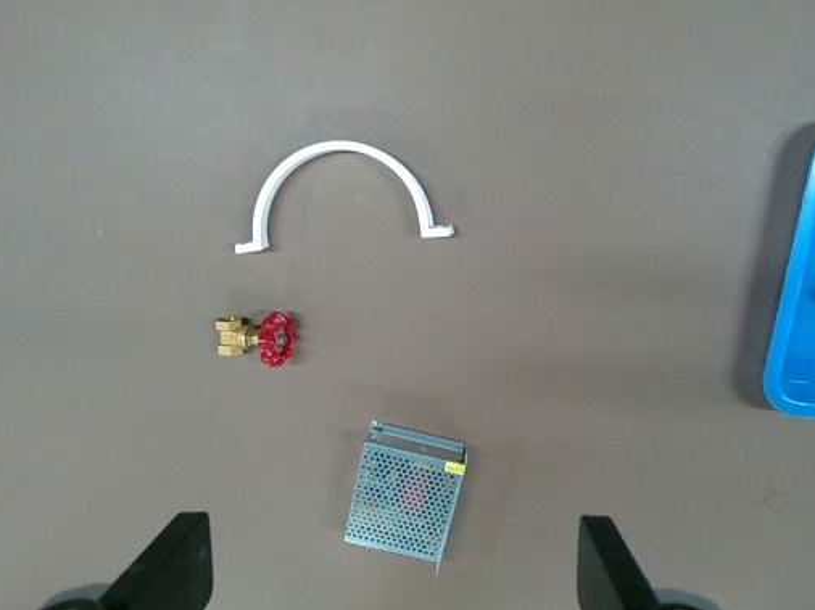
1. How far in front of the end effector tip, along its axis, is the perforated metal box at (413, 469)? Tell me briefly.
Close to 16.6 in.
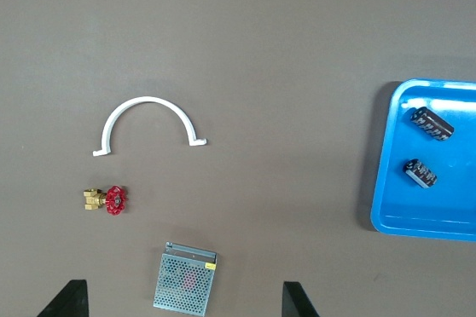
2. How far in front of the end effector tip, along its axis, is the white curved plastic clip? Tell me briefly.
Close to 16.1 in.
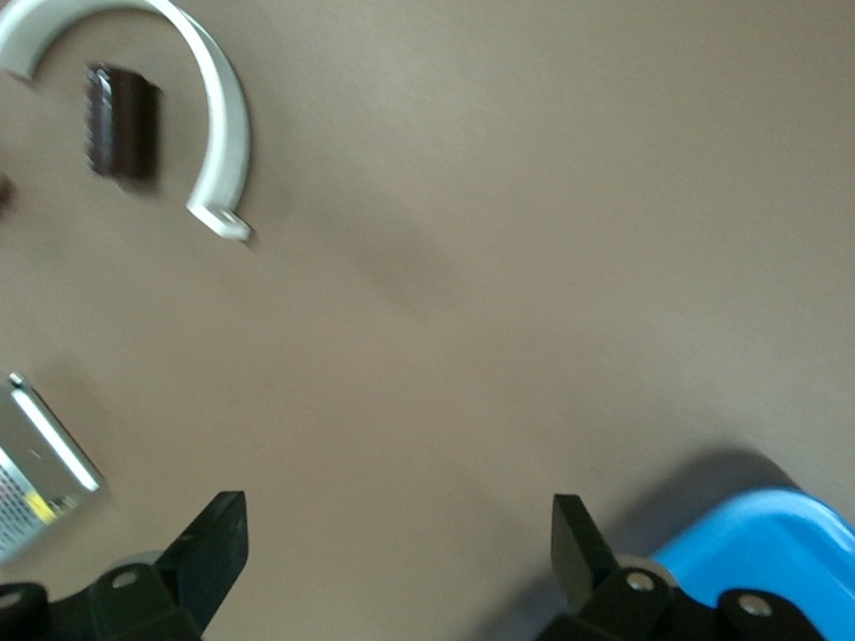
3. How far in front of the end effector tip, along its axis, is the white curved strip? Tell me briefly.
Close to 6.4 in.
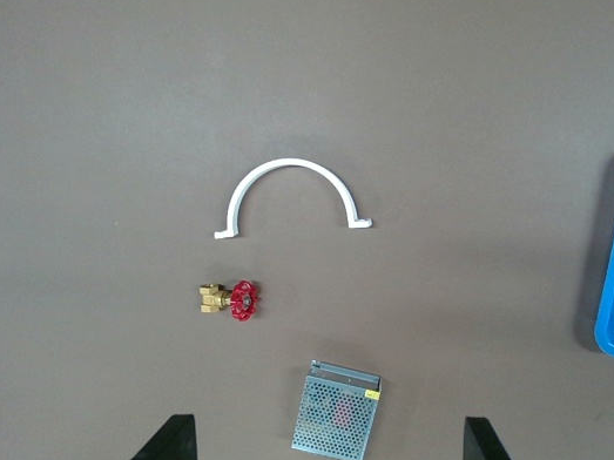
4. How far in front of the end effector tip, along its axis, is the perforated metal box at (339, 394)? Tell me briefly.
Close to 16.6 in.
